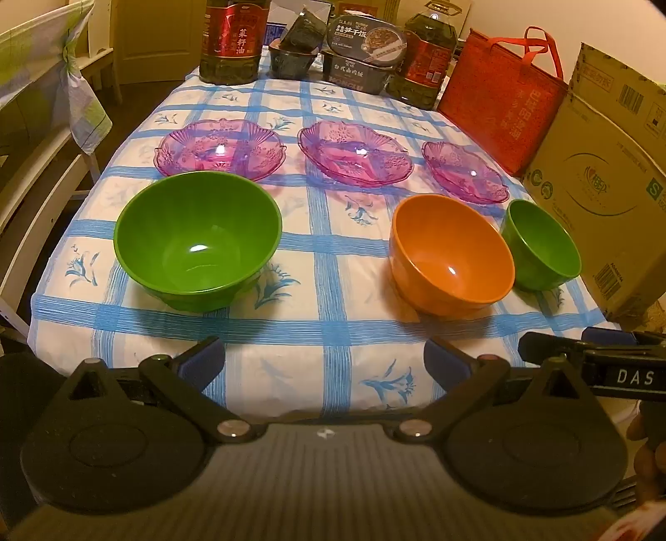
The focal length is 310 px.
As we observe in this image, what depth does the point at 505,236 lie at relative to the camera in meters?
0.38

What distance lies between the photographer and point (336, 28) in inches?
25.97

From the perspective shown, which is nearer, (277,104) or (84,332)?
(84,332)

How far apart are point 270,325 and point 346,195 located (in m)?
0.23

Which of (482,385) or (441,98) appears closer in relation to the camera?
(482,385)

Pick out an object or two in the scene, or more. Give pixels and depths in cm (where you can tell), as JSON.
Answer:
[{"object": "chair", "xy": [37, 137]}, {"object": "cardboard box", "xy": [603, 187]}, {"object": "red bag", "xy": [502, 99], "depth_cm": 60.4}, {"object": "orange bowl", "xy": [451, 254], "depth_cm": 37.3}]

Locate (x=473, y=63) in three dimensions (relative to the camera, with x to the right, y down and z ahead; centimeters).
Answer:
(40.2, -54.4, 64.1)

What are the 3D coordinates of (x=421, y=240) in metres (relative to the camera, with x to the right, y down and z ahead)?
(0.120, -0.028, 0.371)

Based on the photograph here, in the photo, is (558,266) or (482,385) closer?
(482,385)

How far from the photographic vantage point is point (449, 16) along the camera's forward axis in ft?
1.99

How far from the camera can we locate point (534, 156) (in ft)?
1.96

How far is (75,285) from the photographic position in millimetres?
259

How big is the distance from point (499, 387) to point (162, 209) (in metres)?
0.31

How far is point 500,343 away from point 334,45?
31.24 inches

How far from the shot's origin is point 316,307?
1.028 ft

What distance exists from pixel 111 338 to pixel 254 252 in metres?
0.17

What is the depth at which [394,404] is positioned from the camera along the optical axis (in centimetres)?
27.9

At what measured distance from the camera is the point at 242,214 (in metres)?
0.31
